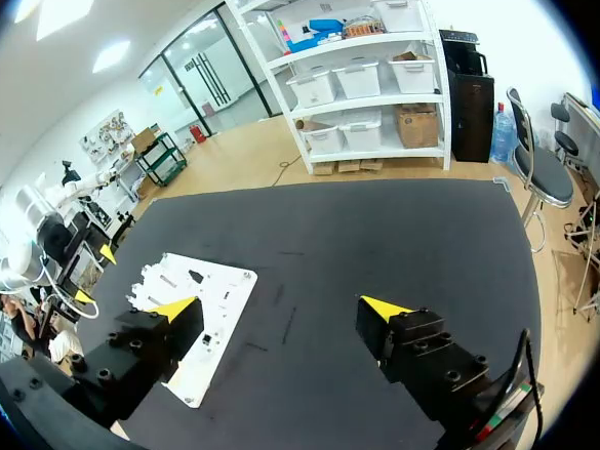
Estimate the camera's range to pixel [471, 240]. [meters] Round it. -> approx. 0.25 meters
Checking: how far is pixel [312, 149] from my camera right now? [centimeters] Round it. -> approx. 161 centimeters
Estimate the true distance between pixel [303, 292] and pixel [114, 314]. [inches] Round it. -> approx. 22 inches
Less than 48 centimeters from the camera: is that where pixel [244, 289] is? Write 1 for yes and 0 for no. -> 1
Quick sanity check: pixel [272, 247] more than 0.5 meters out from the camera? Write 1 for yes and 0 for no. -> 0
